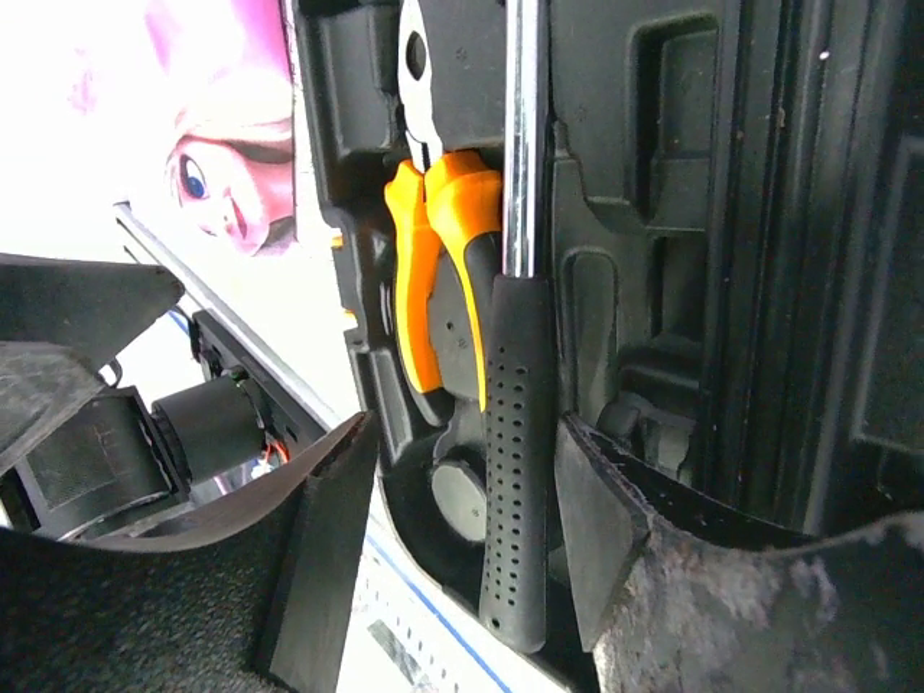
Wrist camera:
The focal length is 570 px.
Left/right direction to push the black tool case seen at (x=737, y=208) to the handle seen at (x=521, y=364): left.
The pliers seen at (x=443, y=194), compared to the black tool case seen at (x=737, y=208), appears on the left side in the image.
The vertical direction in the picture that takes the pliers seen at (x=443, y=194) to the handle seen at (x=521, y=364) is down.
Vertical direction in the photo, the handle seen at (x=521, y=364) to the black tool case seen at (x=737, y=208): up.
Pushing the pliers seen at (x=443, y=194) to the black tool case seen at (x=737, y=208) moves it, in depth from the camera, closer
